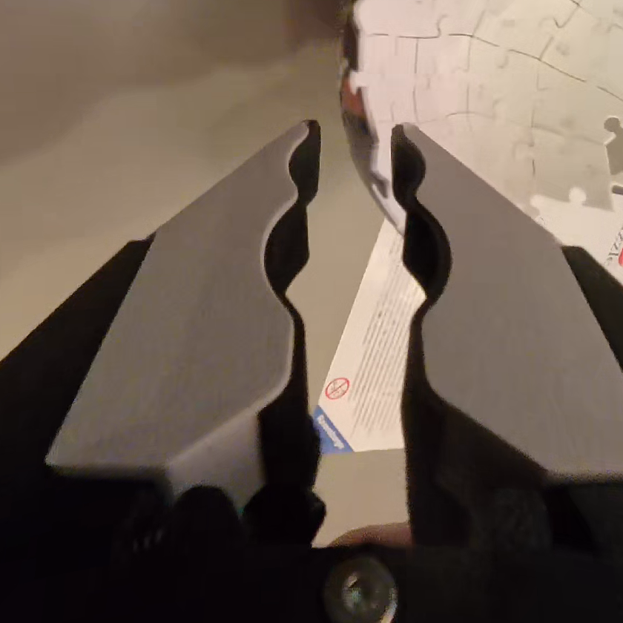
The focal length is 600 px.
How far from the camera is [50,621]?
0.06m

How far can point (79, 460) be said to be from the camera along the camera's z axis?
0.232 feet

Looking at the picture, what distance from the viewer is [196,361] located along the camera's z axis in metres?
0.08

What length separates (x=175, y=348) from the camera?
0.08 meters

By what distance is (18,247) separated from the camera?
17.7cm

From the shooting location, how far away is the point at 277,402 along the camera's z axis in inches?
2.94

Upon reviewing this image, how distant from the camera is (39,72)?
15.1cm
